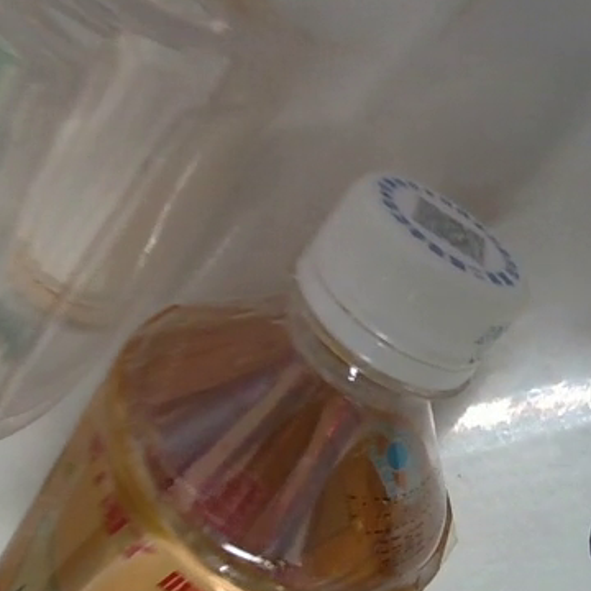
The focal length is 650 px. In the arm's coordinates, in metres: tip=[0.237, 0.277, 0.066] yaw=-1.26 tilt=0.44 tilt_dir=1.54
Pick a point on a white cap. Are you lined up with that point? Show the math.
White cap: pixel (361, 278)
Spot straight below the gripper: (281, 508)
Gap right in the image ≈ 0.006 m
Gap up in the image ≈ 0.033 m
Image right, in the arm's axes = (cos(yaw), sin(yaw)) = (cos(-1.26), sin(-1.26)) = (0.306, -0.952)
Image up, in the arm's axes = (-sin(yaw), cos(yaw)) = (0.952, 0.306)
Move = gap right × image right + gap up × image up = 0.006 × (0.306, -0.952) + 0.033 × (0.952, 0.306) = (0.033, 0.004) m
New position = tip + move = (0.237, 0.277) + (0.033, 0.004) = (0.270, 0.281) m
Distance to move = √(0.033² + 0.004²) = 0.033 m
Lined up (within 0.02 m)? 0.033 ≥ 0.02, so no
